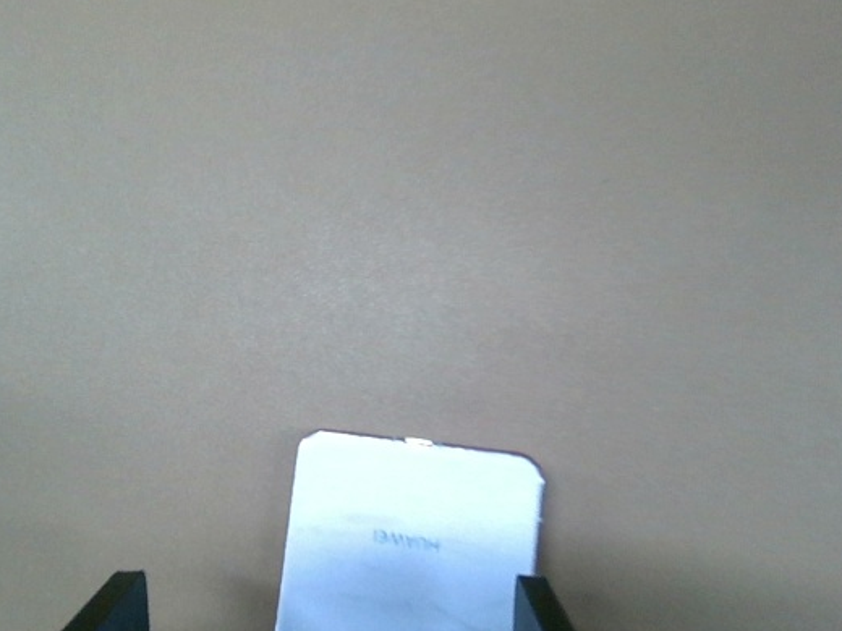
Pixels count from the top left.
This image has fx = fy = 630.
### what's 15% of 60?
15% of 60 is 9.

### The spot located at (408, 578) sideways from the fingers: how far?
20mm right

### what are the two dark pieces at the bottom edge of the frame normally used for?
gripping objects

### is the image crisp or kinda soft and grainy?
soft and a bit grainy

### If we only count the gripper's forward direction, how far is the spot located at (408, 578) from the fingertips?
about 27mm

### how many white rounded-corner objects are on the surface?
one

